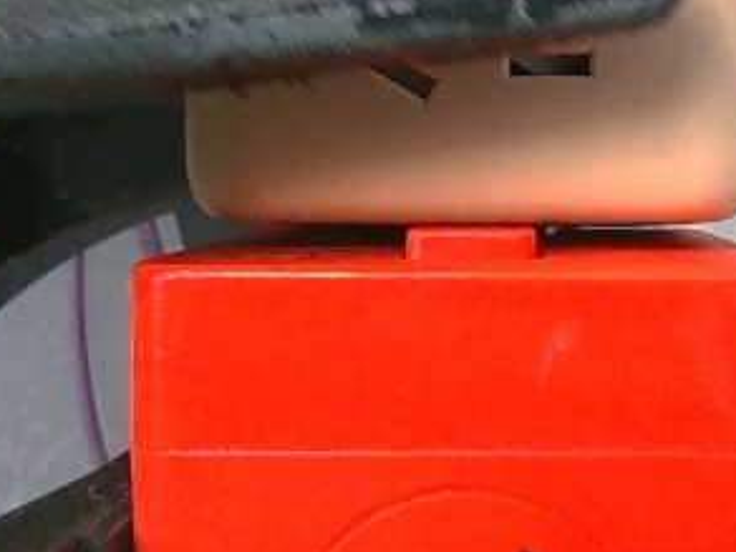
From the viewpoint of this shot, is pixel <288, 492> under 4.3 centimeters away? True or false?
False
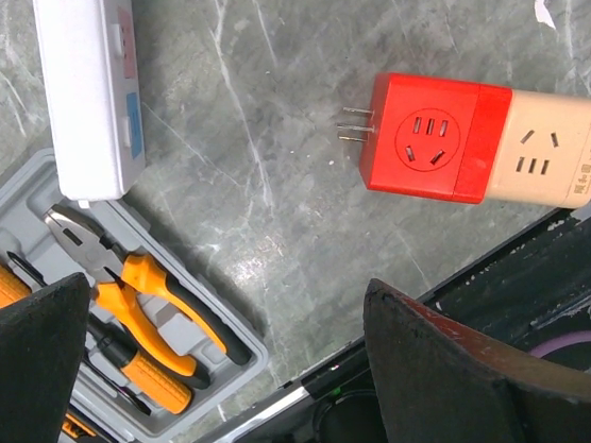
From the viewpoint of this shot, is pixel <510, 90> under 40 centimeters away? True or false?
True
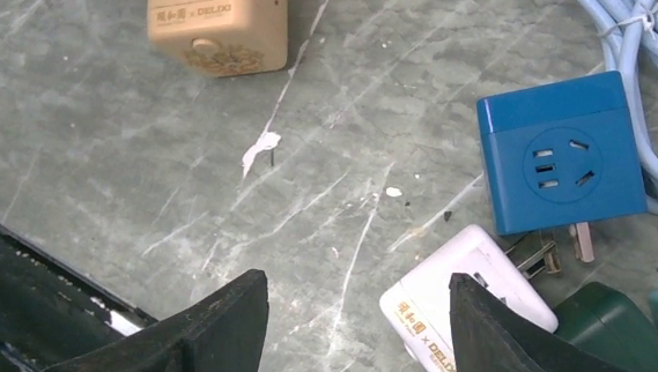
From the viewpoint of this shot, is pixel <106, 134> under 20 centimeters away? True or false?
False
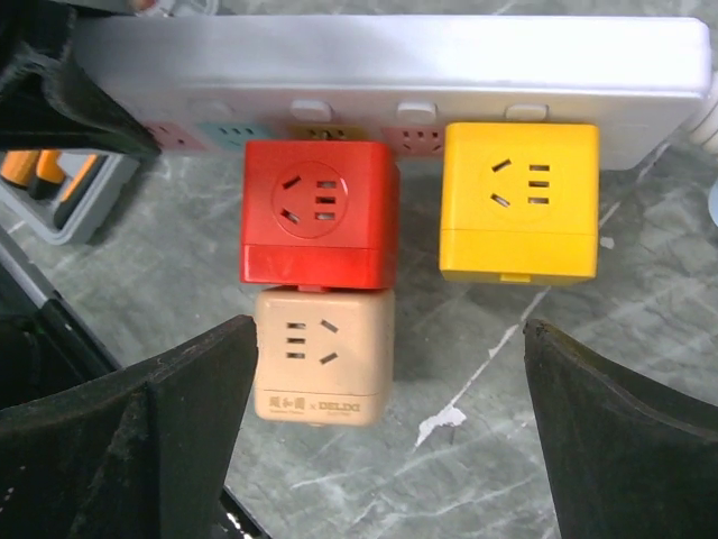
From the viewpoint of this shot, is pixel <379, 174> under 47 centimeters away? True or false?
True
